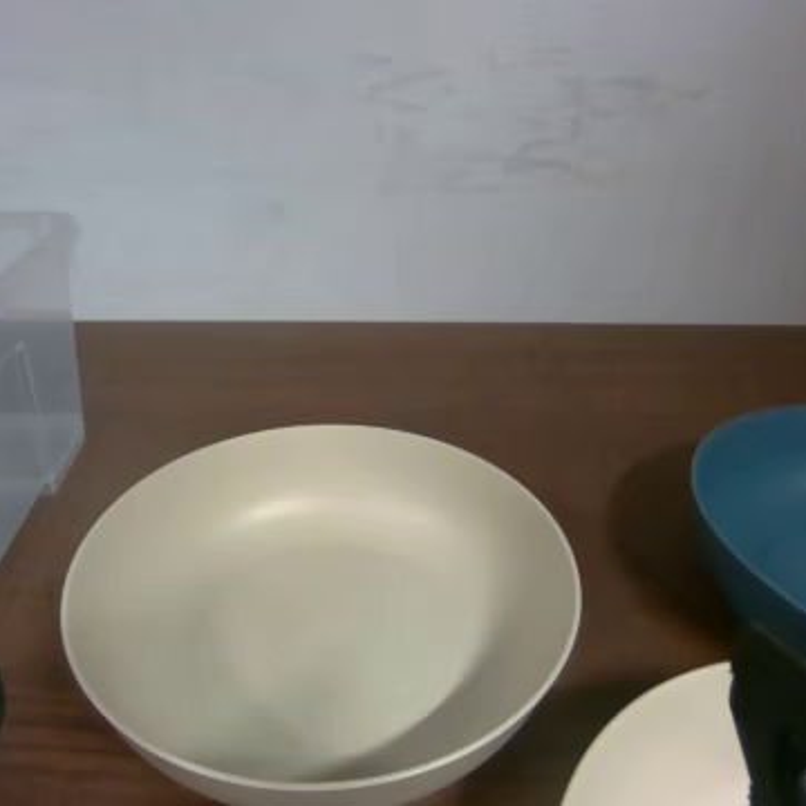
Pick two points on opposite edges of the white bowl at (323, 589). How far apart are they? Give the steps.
True size ≈ 19.6 cm
Opposite edges: (61, 615), (578, 615)
Apparent size = 578 - 61 = 517 px
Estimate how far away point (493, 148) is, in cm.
55.6
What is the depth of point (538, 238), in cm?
59.0
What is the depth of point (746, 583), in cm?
29.1
